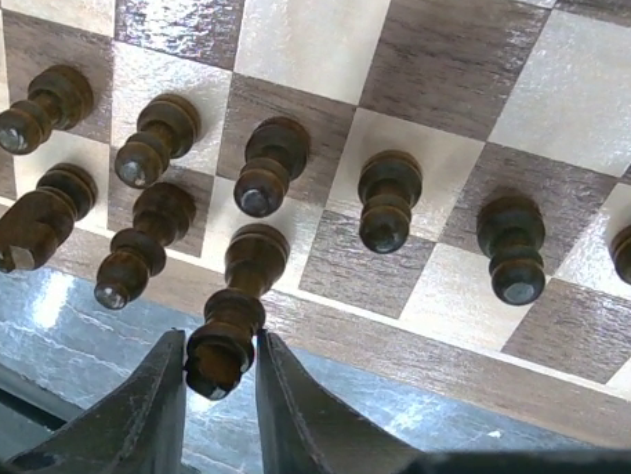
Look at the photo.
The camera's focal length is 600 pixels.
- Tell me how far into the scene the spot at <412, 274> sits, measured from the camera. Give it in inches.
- 6.7 in
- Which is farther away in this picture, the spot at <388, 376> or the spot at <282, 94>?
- the spot at <388, 376>
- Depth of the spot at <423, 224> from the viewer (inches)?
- 6.3 in
